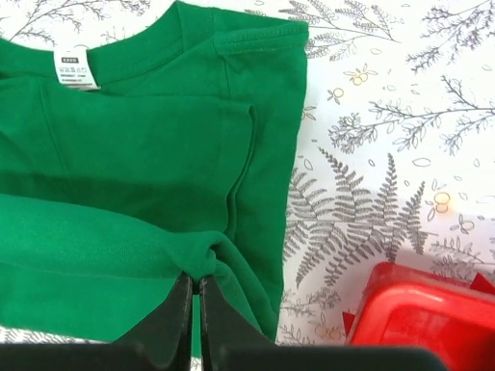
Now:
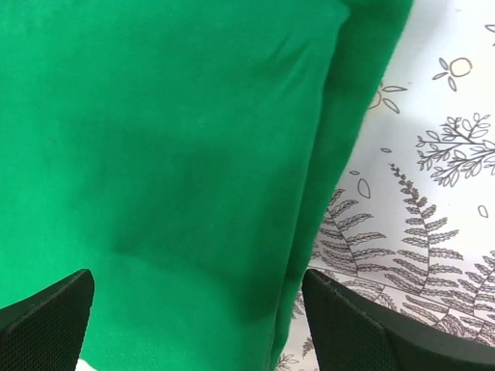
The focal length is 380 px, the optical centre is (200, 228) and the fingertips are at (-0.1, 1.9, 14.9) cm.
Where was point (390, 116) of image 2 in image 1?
[311, 122]
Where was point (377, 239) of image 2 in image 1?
[322, 193]
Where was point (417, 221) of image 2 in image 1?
[340, 176]
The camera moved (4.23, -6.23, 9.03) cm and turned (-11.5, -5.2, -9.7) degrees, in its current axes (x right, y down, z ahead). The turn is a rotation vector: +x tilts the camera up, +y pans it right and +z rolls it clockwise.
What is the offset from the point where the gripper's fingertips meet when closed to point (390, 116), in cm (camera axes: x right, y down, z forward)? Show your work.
In image 1: (311, 122)
Lens distortion: small
With the camera's turn undone = (311, 122) rotated by (11.5, 5.2, 9.7) degrees = (385, 55)
Shift in y = 55 - 116 = -61 px
Pixels from centre = 55 - 228 = -173 px
Depth = (focal length * move down - pixels from centre * move ahead) / shift = (380 * (-6.23) - (-173) * 9.03) / (-61) = (-2367.4 - (-1562.19)) / (-61) = -805.21 / (-61) = 13.2 cm
Right of the camera = (x - centre x) * depth / focal length = (390 - 200) * 13.2 / 380 = 6.6 cm
Down from the camera = (y - centre y) * depth / focal length = (116 - 228) * 13.2 / 380 = -3.9 cm
From the fingertips = (right, down, depth) - fingertips = (6.6, -3.9, 13.2) - (-0.1, 1.9, 14.9) = (6.7, -5.8, -1.7) cm
Between the fingers? no
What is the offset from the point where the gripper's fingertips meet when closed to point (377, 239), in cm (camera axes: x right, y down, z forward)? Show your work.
In image 1: (322, 193)
Lens distortion: small
With the camera's turn undone = (322, 193) rotated by (11.5, 5.2, 9.7) degrees = (378, 137)
Shift in y = 137 - 239 = -102 px
Pixels from centre = 137 - 228 = -91 px
Depth = (focal length * move down - pixels from centre * move ahead) / shift = (380 * (-6.23) - (-91) * 9.03) / (-102) = (-2367.4 - (-821.73)) / (-102) = -1545.67 / (-102) = 15.2 cm
Right of the camera = (x - centre x) * depth / focal length = (377 - 200) * 15.2 / 380 = 7.1 cm
Down from the camera = (y - centre y) * depth / focal length = (239 - 228) * 15.2 / 380 = 0.4 cm
From the fingertips = (right, down, depth) - fingertips = (7.1, 0.4, 15.2) - (-0.1, 1.9, 14.9) = (7.2, -1.5, 0.3) cm
Between the fingers? no
